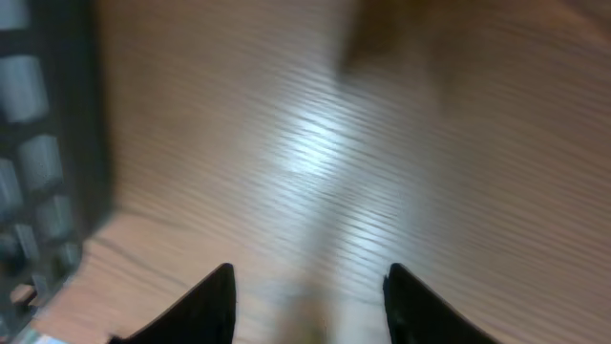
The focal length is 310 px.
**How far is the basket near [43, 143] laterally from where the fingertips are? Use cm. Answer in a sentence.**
Seen from the wrist camera, the basket is offset from the fingertips by 11.9 cm to the left.

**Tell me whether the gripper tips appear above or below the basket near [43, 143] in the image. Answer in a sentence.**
The gripper tips appear below the basket near [43, 143] in the image.

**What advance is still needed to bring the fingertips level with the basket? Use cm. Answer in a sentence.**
Along where the gripper points, the separation between its tips and the basket is 5.9 cm.

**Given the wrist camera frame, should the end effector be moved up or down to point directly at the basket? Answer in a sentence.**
For the fingers to point right at the basket, the wrist-cam view says move up.

